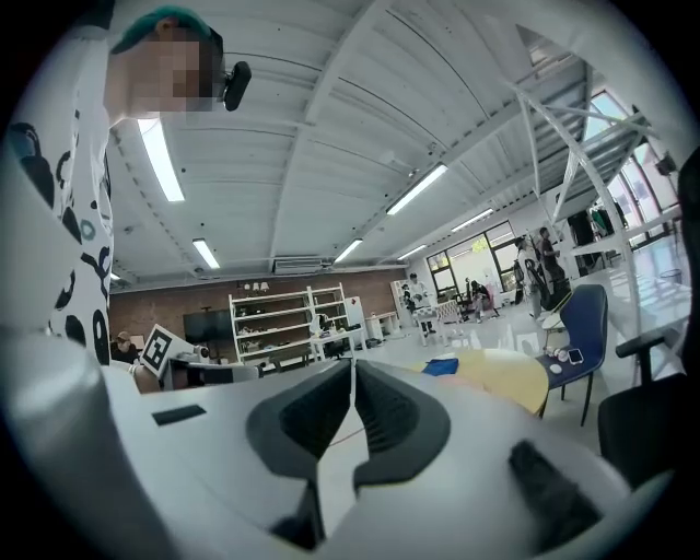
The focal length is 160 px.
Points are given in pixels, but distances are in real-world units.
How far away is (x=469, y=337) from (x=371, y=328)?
288.0 centimetres

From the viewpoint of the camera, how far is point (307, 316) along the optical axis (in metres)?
4.545

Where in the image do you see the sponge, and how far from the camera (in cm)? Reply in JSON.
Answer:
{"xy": [443, 368], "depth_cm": 61.5}

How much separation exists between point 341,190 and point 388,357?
11.061 feet

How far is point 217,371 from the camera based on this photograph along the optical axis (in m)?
0.160

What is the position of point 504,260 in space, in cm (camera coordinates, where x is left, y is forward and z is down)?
(-491.2, 419.5, -63.0)

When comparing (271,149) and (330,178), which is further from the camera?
(330,178)

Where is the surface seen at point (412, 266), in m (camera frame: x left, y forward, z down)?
(-2.175, 5.733, -0.505)

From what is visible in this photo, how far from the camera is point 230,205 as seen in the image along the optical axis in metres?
2.154

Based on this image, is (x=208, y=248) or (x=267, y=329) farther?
(x=267, y=329)

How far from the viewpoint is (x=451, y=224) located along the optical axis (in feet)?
13.895

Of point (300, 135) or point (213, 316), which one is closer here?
point (300, 135)

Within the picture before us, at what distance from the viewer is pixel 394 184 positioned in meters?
2.664

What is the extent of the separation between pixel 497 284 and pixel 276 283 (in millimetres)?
7008

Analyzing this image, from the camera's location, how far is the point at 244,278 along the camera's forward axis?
420.2 centimetres

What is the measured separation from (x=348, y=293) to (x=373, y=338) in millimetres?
1642

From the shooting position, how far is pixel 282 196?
216.3 centimetres

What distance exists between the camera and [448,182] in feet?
8.995
